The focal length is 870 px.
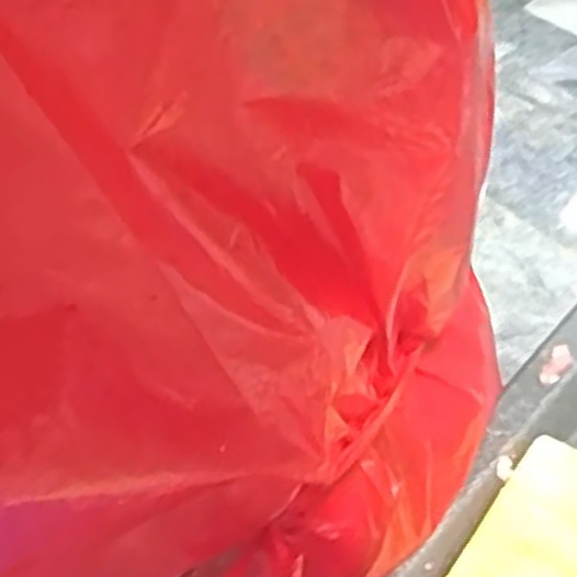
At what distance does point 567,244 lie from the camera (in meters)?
1.877

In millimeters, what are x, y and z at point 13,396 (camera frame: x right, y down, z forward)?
(-71, 28, 227)

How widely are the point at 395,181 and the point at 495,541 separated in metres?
0.328

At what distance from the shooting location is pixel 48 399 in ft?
0.765

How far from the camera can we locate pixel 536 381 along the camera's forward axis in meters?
0.567

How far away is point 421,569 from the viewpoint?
504 mm

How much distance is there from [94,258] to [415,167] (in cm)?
9.0

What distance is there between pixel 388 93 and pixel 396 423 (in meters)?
0.242

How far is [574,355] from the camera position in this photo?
22.92 inches

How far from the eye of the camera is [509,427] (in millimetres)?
554

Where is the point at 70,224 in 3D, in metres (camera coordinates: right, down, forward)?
(-0.052, -0.015, 0.214)

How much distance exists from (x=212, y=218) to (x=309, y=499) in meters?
0.222

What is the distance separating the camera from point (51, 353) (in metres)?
0.230

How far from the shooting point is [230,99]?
207 mm

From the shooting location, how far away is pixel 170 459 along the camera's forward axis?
26.4 cm

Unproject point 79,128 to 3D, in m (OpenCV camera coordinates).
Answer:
(-0.045, -0.034, 0.195)
